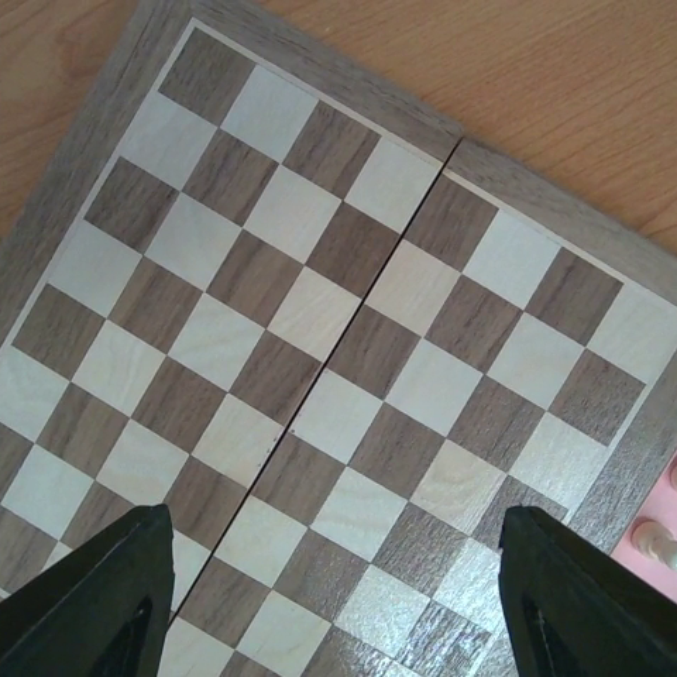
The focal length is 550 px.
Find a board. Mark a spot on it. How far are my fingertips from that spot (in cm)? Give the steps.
Where the fingertips would meet: pixel (338, 540), depth ≈ 9.5 cm
Board: pixel (313, 325), depth ≈ 22.7 cm
Ahead = object depth − fingertip depth = 22.7 − 9.5 = 13.2 cm
Right of the fingertips ≈ -0.9 cm
Down from the fingertips ≈ -4.1 cm
Distance = √(ahead² + right² + down²) = √(13.2² + (-0.9)² + (-4.1)²) = 13.9 cm
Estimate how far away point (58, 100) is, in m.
0.252
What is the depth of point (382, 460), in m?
0.228
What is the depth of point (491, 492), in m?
0.228
